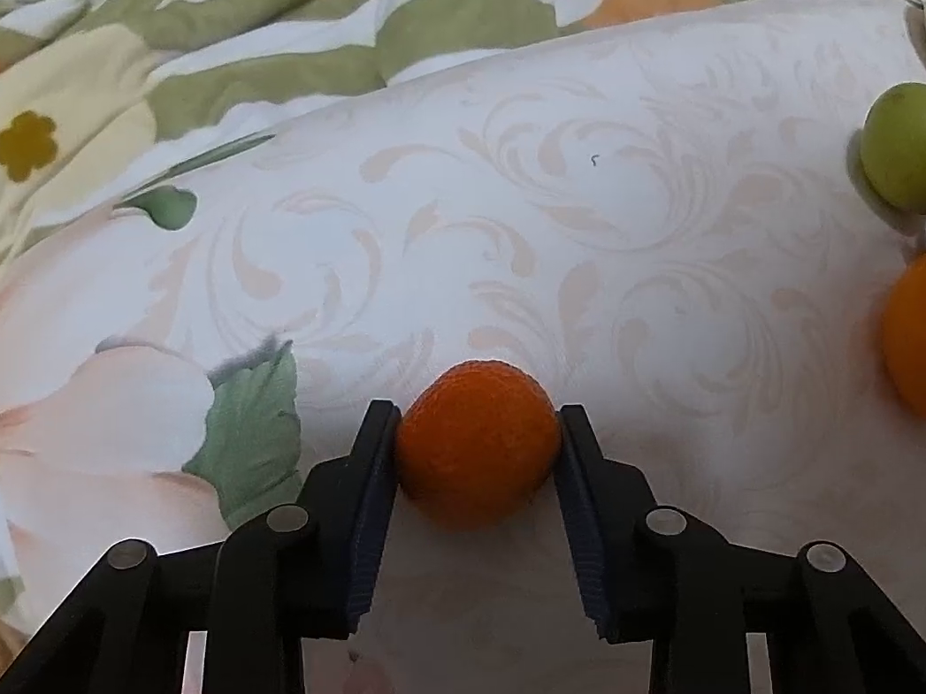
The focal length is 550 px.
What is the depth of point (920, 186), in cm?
14.5
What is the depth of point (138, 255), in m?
0.139
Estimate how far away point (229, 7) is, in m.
0.421
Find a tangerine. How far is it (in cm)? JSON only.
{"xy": [479, 442], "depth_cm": 9.4}
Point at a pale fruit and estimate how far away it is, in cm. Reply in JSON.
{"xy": [922, 143], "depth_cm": 13.8}
